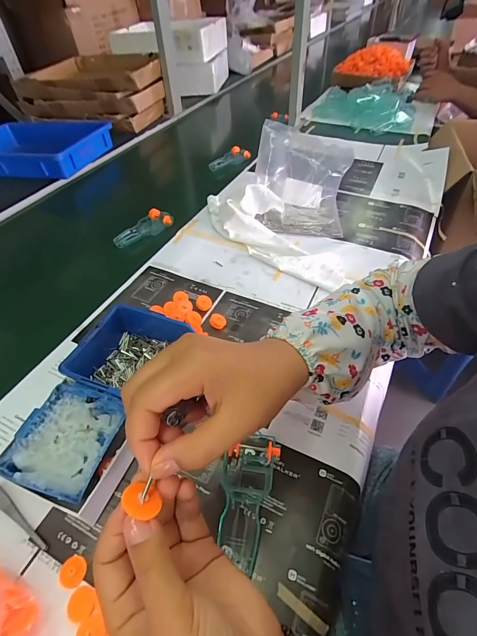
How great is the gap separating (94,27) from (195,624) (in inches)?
104.06

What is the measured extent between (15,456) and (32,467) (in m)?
0.018

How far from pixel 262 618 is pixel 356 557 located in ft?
0.703

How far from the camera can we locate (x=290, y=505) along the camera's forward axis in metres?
0.323

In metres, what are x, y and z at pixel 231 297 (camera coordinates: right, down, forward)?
(-0.011, -0.032, 0.519)

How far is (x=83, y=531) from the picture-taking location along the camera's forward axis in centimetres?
31.2

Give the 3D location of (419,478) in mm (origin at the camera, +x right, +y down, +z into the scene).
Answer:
(122, 108, 226)

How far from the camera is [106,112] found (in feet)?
3.429

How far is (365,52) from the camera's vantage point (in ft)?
4.003

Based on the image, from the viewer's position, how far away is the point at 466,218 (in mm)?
698

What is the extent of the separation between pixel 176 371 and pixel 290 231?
0.490 m

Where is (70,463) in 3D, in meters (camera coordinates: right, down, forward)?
(-0.169, 0.146, 0.338)

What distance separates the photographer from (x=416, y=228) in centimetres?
63.0

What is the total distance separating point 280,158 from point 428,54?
84.7 cm

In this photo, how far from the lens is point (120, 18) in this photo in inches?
78.40

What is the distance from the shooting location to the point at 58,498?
0.289m

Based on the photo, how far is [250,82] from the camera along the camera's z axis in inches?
63.21

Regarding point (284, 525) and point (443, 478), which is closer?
point (443, 478)

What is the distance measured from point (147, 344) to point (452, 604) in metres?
0.360

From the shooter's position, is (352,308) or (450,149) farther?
(450,149)

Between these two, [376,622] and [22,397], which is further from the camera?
[22,397]

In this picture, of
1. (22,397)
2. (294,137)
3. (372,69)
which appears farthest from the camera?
(372,69)

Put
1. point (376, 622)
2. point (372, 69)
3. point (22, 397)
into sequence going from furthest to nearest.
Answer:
1. point (372, 69)
2. point (22, 397)
3. point (376, 622)
